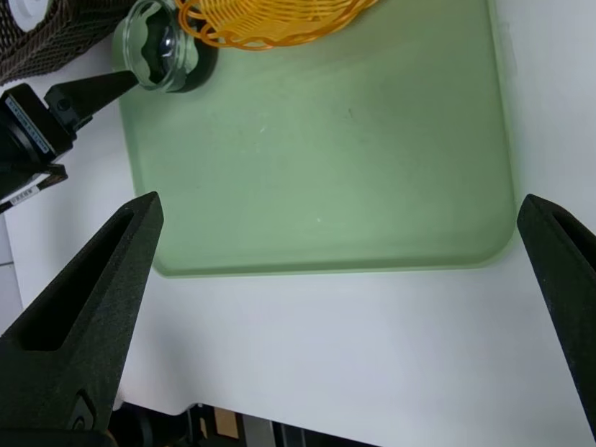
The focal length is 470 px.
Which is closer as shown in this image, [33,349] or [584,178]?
[33,349]

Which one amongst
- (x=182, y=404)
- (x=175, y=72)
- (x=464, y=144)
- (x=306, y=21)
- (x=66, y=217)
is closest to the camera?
(x=464, y=144)

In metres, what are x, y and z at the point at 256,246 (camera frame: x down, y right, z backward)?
(0.020, -0.036, -0.411)

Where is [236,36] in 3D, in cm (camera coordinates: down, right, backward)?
(-13.3, -4.4, -33.3)

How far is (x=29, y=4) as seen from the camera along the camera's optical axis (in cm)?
53.5

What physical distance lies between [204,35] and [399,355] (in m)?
0.274

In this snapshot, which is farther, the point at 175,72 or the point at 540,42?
the point at 175,72

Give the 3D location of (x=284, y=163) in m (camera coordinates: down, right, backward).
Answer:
(-0.049, -0.011, -0.380)

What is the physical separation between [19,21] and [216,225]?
0.351 metres

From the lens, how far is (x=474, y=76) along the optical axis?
10.99 inches

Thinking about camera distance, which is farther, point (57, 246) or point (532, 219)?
point (57, 246)

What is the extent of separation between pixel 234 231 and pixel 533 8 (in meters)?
0.283

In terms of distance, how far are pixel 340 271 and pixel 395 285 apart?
4.4 cm

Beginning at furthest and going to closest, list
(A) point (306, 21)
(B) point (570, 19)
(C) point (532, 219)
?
(A) point (306, 21) > (B) point (570, 19) > (C) point (532, 219)

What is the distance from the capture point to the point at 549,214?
0.342 feet

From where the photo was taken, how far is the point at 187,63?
1.267 feet

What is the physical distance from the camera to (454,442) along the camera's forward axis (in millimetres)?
320

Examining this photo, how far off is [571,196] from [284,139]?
8.19 inches

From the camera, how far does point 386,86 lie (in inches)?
12.42

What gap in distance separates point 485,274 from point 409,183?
3.00 inches

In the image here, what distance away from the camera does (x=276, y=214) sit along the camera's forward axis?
0.393 m

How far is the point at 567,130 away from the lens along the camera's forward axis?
25.4 cm

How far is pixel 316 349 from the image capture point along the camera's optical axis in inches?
15.29
